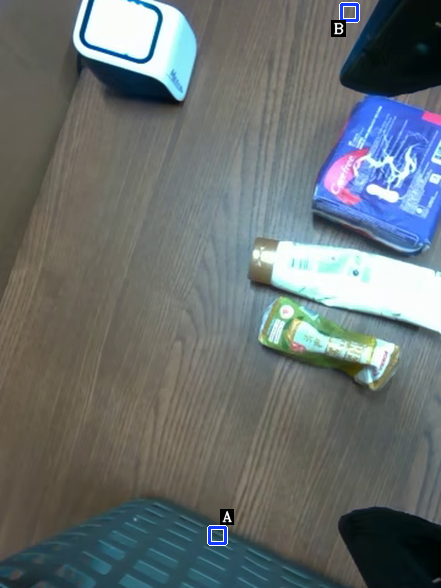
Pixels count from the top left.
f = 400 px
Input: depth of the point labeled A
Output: Around 37.7 centimetres
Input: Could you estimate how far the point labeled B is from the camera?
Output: Around 48.7 centimetres
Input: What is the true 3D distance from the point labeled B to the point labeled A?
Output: Around 60.7 centimetres
